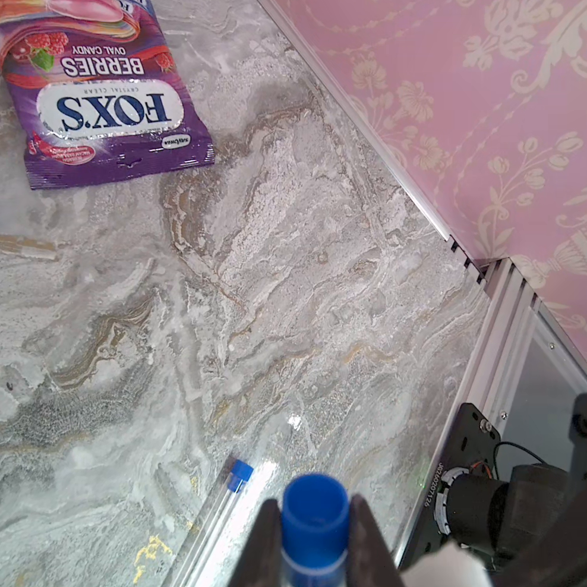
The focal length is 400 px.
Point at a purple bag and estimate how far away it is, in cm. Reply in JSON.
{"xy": [111, 123], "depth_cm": 28.7}
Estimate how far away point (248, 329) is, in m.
0.34
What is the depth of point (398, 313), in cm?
43.8
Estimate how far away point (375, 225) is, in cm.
44.4
